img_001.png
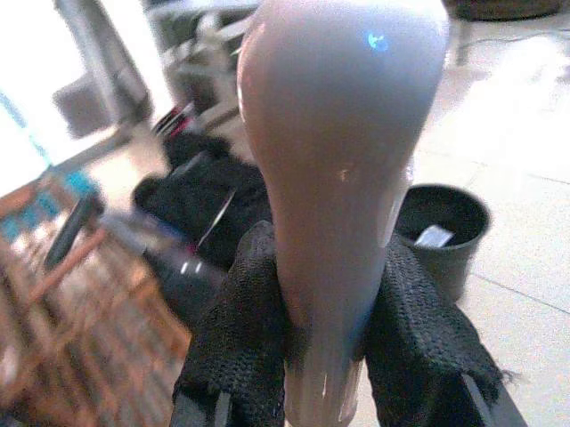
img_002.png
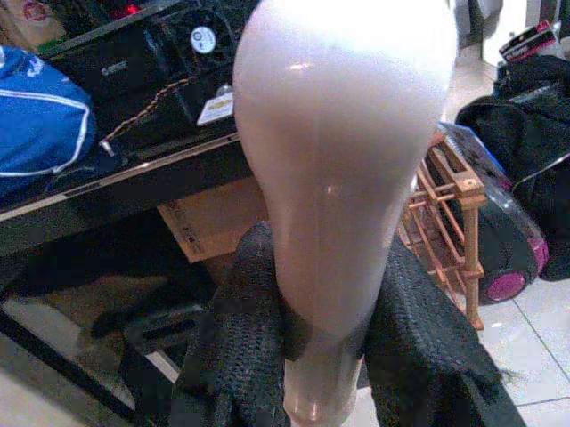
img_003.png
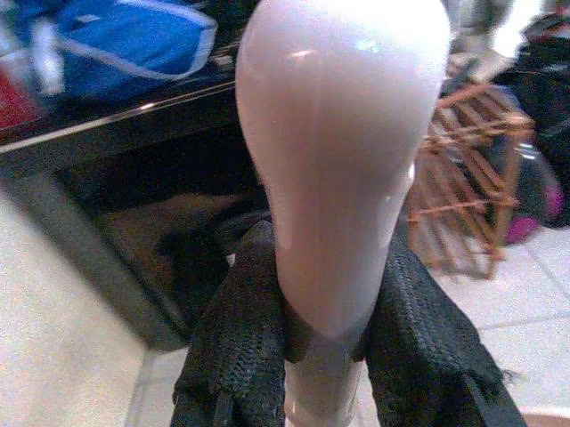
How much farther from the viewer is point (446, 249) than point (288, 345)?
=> 0.969 meters.
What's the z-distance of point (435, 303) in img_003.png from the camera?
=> 0.063 meters.
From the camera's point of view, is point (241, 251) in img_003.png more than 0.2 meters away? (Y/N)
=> N.
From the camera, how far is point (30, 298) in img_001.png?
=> 0.560 meters.
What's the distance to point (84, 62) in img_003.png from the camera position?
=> 0.553 meters.
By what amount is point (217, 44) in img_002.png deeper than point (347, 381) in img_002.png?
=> 0.626 meters.
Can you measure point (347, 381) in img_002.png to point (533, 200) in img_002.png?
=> 0.879 meters.
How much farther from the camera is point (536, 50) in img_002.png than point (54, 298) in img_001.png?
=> 0.520 meters.
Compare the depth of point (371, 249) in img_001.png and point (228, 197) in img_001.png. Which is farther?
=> Point (228, 197) in img_001.png.
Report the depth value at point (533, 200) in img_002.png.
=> 0.787 meters.
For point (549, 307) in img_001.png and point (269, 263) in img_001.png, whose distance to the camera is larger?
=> Point (549, 307) in img_001.png.
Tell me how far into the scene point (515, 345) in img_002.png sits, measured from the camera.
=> 0.806 meters.
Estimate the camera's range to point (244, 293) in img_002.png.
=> 0.065 meters.
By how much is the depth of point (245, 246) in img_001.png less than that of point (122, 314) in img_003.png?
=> 0.880 meters.
